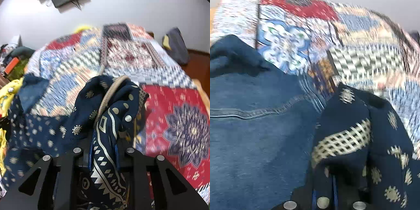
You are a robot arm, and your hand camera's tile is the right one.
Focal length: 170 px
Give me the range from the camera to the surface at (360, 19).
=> 43.2 cm
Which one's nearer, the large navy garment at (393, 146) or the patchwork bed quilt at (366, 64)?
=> The large navy garment
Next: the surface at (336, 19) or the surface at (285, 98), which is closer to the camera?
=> The surface at (285, 98)
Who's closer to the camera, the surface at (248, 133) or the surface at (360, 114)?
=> The surface at (360, 114)
